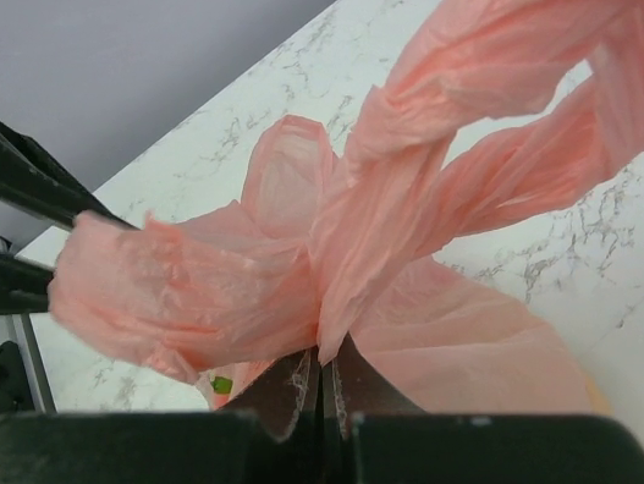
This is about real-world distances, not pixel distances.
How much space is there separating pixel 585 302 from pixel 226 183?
0.409 m

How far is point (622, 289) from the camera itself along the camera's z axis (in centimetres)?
35.7

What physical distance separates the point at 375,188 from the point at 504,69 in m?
0.034

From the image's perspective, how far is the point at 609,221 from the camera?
39.0 centimetres

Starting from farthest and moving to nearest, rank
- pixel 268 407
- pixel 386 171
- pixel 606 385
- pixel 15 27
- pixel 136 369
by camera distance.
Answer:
pixel 15 27, pixel 136 369, pixel 606 385, pixel 386 171, pixel 268 407

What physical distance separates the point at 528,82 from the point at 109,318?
10.6cm

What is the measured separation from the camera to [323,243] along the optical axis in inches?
4.39

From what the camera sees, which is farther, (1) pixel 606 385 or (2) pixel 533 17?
(1) pixel 606 385

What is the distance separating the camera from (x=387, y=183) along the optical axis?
103 mm

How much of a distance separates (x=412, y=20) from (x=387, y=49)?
58 mm

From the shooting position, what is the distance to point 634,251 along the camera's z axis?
369 millimetres

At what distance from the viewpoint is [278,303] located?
0.370 ft

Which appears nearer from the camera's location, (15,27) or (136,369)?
(136,369)

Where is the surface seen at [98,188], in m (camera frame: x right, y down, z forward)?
(-0.319, -0.076, 0.686)

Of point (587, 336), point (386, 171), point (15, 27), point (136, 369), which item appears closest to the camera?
point (386, 171)

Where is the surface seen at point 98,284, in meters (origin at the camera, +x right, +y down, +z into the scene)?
(-0.053, 0.010, 0.113)

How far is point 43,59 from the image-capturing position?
2.015 ft

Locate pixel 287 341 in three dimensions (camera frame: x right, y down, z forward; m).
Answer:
(-0.008, 0.024, 0.116)

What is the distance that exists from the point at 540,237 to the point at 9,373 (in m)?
0.568

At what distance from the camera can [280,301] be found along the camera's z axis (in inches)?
4.44

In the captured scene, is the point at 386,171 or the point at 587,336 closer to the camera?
the point at 386,171

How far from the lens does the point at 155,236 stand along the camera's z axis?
119mm

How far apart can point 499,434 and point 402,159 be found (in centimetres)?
7.5
